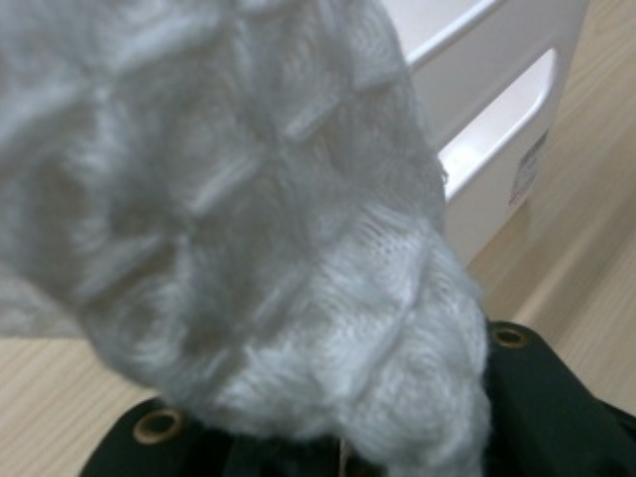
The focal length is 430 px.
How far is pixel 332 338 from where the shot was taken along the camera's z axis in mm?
59

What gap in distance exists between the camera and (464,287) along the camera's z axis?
2.65 inches

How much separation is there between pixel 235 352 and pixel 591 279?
8.14 inches

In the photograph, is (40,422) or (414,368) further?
(40,422)

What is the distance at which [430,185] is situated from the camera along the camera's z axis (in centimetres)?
6.8

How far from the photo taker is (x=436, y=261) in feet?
0.217

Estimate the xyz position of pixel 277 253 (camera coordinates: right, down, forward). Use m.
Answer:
(-0.005, 0.002, 0.058)

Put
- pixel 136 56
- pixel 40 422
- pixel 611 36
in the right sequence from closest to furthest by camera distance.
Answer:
1. pixel 136 56
2. pixel 40 422
3. pixel 611 36

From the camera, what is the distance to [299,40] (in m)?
0.054

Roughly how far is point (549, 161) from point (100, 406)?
0.940ft

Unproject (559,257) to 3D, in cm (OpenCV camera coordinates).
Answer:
(12.5, 1.0, 21.5)

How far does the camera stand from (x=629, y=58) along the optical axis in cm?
29.3

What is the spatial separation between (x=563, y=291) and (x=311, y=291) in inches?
7.47

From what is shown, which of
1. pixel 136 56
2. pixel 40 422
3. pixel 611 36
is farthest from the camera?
pixel 611 36

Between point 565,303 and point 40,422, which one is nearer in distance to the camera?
point 565,303

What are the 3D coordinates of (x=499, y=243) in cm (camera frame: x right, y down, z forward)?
(9.9, 0.3, 22.9)

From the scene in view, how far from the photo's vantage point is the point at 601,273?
0.205 metres

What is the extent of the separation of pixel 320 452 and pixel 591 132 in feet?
0.927

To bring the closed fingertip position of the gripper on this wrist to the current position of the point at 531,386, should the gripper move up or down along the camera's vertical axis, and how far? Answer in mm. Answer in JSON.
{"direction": "down", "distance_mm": 20}

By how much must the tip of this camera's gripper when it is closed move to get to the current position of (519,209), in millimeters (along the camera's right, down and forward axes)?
(98, -18, 128)

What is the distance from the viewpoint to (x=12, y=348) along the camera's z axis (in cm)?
26.4

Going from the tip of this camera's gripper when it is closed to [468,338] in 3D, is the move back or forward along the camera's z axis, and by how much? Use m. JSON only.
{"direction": "back", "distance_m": 0.047}

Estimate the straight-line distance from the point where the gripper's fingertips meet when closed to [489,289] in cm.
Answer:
12.7

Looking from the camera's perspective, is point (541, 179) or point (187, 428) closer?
point (187, 428)

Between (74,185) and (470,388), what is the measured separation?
0.185ft

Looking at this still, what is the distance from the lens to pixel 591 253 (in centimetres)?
21.3

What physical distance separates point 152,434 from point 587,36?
388mm
